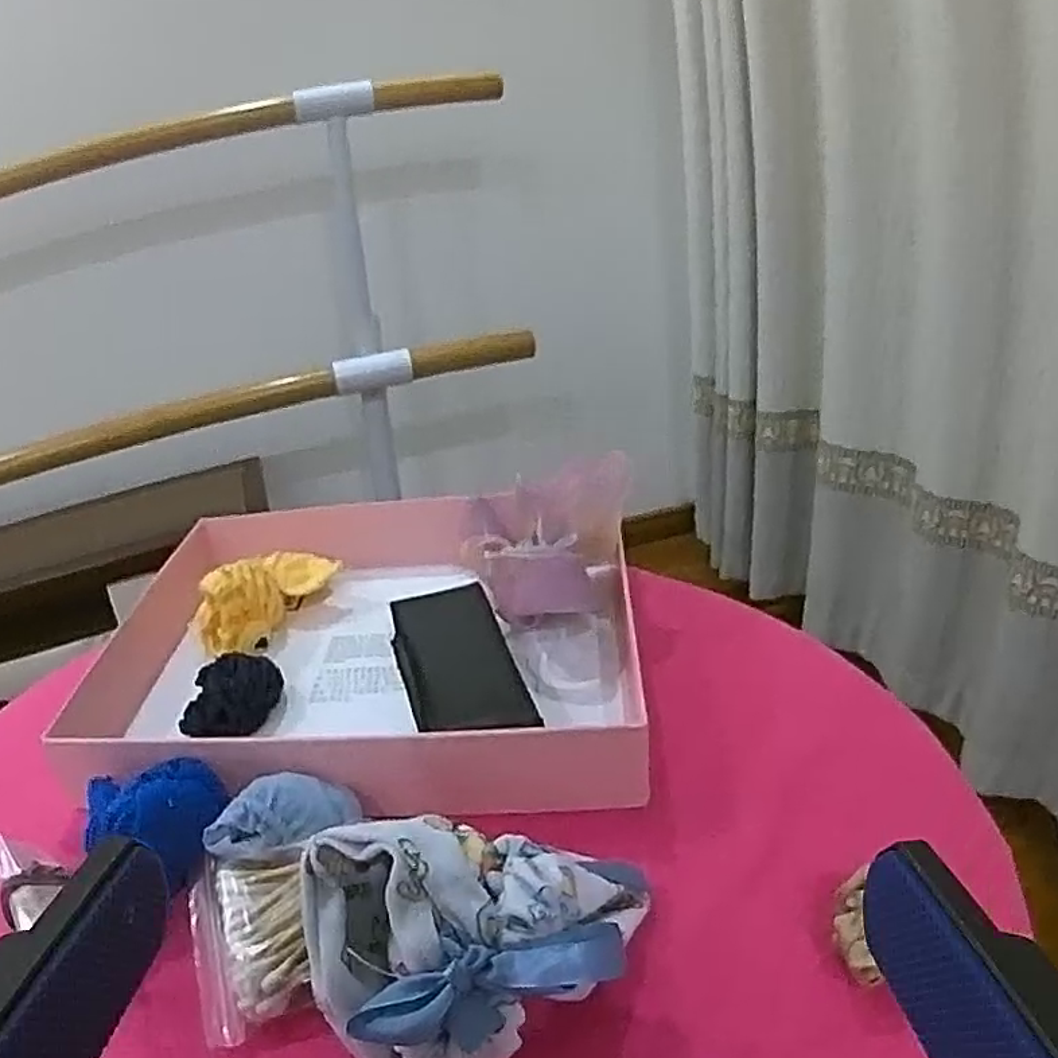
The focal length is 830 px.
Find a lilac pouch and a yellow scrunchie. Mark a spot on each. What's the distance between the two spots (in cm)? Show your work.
Lilac pouch: at (555, 552), depth ~ 42.2 cm
Yellow scrunchie: at (252, 599), depth ~ 47.7 cm
Gap across the image ~ 17.7 cm
Depth gap = 47.7 - 42.2 = 5.5 cm
Straight-line distance = sqrt(gap across the image**2 + depth gap**2) = sqrt(17.7**2 + 5.5**2) = 18.5 cm
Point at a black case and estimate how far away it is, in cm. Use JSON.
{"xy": [461, 666], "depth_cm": 40.2}
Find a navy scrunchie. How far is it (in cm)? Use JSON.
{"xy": [234, 696], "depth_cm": 40.7}
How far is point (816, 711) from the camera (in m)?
0.393
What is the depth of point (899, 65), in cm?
93.1
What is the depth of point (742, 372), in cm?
151.4
